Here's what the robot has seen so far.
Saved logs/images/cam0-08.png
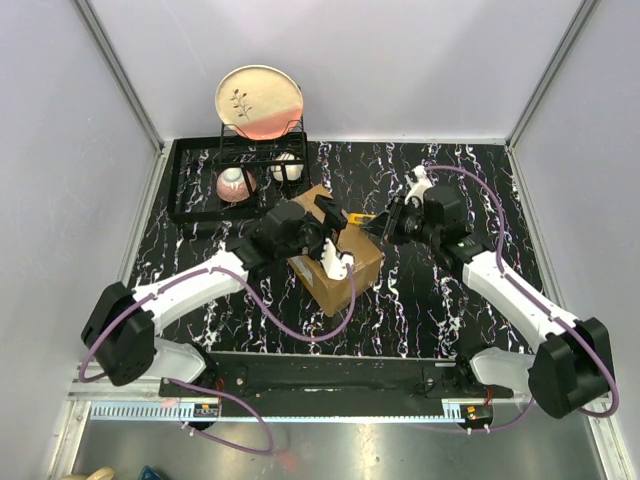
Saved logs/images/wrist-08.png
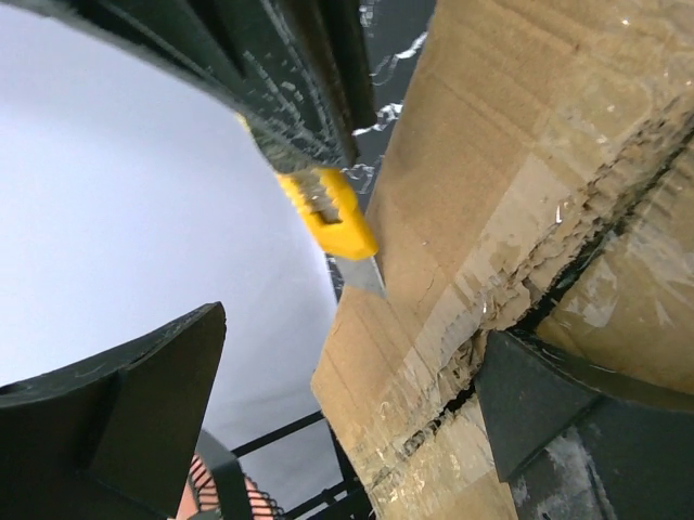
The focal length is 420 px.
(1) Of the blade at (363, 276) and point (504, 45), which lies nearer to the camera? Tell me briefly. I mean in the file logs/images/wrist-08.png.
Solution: Point (504, 45).
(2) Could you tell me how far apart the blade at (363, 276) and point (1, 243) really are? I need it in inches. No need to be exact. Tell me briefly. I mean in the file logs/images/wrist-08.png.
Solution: Roughly 20 inches in a straight line.
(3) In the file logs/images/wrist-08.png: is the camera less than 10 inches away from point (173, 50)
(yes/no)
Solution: yes
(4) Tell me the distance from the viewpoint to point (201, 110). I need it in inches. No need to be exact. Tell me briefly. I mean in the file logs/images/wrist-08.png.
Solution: Approximately 24 inches.
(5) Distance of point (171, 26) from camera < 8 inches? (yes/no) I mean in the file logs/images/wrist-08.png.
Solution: yes
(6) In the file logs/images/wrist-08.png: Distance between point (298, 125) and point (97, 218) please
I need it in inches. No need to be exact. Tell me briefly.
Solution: approx 20 inches
